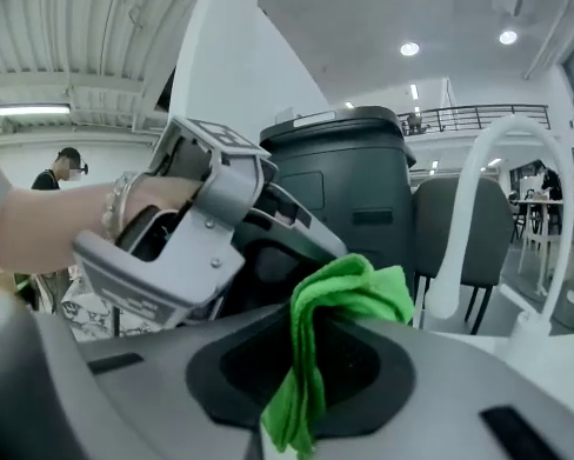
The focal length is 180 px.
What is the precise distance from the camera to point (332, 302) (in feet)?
0.298

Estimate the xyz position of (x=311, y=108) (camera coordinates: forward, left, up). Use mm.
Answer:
(2262, -319, 1776)

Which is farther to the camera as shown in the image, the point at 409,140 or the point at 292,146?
the point at 409,140

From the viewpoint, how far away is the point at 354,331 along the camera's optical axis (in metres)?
0.071

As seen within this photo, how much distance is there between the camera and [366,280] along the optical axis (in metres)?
0.087

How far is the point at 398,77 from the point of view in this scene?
3332 millimetres

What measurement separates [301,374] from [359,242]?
454 millimetres

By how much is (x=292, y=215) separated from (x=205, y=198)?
6.6cm

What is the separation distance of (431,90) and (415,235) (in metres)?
5.911

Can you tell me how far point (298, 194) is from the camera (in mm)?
569

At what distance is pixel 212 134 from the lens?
114mm

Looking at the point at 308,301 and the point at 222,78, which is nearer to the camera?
the point at 308,301

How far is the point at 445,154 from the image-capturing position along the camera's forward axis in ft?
11.620

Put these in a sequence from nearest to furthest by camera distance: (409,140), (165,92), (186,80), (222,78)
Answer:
1. (186,80)
2. (222,78)
3. (165,92)
4. (409,140)

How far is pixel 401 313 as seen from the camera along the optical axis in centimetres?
9.0

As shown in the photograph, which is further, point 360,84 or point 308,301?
point 360,84

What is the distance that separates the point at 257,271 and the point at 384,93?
6.410 metres

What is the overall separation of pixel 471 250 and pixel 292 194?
2.228 feet

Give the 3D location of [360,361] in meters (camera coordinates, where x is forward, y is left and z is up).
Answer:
(0.062, -0.030, -0.057)

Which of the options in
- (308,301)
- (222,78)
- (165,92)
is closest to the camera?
(308,301)

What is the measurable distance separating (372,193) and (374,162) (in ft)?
0.300

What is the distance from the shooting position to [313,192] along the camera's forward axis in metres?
0.544

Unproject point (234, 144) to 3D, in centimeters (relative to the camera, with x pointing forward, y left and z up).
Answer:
(12.3, 4.0, 6.3)
